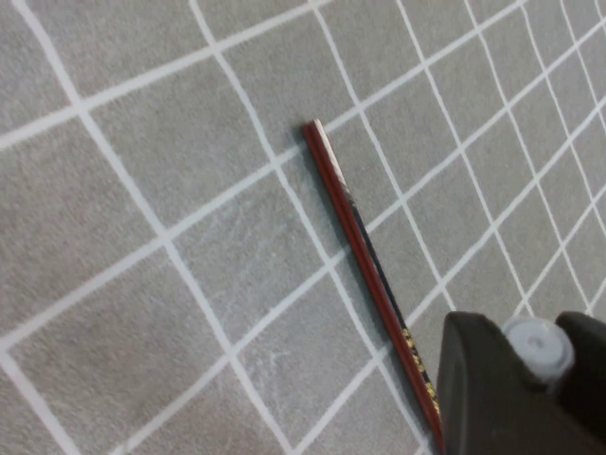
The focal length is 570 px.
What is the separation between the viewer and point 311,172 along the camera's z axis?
0.194 metres

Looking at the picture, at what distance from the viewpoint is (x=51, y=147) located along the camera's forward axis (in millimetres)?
142

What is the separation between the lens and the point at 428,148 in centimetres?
23.5

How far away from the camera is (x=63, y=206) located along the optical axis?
14.3cm

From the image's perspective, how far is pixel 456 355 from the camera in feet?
0.309

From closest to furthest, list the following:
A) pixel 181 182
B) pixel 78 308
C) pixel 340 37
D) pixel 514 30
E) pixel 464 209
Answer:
1. pixel 78 308
2. pixel 181 182
3. pixel 340 37
4. pixel 464 209
5. pixel 514 30

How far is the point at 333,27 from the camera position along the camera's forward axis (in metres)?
0.209

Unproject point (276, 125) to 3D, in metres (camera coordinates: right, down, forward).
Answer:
(-0.007, -0.036, 0.187)

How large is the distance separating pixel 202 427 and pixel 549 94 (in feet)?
0.816

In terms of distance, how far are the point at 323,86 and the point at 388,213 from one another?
0.173 ft

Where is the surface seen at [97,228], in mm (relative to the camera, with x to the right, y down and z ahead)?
(-51, -2, 147)

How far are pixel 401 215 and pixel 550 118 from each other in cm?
13.3

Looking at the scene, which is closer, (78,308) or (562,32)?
(78,308)

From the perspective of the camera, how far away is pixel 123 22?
15.8 cm

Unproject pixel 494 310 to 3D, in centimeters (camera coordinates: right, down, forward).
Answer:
(8.6, 3.3, 25.1)

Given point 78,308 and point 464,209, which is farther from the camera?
point 464,209

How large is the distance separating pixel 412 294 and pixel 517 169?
9.9cm

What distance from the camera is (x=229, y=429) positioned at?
6.45 inches

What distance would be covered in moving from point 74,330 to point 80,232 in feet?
0.079

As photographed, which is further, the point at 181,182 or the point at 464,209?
the point at 464,209

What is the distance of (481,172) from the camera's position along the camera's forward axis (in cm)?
25.7

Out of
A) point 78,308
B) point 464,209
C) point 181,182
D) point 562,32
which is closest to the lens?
point 78,308

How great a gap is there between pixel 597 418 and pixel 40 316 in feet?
0.385
